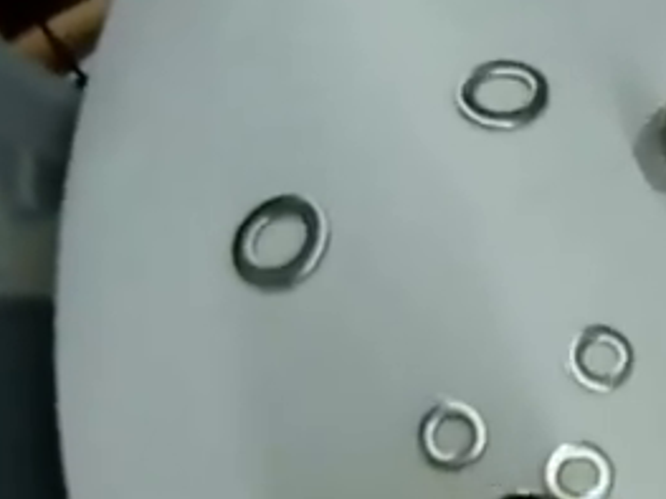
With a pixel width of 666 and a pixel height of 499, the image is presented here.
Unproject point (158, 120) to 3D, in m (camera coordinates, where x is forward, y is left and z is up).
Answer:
(0.249, 0.088, 0.062)

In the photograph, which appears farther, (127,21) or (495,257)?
(127,21)

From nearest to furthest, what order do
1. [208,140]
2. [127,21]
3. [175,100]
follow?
[208,140] < [175,100] < [127,21]

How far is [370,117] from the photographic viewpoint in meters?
0.205

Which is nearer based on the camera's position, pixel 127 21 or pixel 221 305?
pixel 221 305

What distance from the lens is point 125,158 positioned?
0.244 meters

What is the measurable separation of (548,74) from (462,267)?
0.297 feet

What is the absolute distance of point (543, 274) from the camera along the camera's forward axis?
15.4 cm

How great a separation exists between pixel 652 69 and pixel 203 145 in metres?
0.188

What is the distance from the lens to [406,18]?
0.231 metres

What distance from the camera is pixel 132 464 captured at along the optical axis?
169 millimetres

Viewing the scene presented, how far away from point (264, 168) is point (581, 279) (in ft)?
0.408

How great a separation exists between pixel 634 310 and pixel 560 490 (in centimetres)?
5.8

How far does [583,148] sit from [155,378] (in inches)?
6.70

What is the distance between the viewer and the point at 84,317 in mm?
206

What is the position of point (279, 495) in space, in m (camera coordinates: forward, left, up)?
(0.148, 0.019, -0.071)

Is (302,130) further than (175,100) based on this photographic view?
No

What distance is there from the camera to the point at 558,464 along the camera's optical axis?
127mm

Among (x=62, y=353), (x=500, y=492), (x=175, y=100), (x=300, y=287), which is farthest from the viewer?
(x=175, y=100)

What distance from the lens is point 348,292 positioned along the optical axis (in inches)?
6.76

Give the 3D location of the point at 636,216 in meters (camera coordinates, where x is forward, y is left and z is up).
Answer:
(0.152, -0.096, 0.012)

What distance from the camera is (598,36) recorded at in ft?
0.641
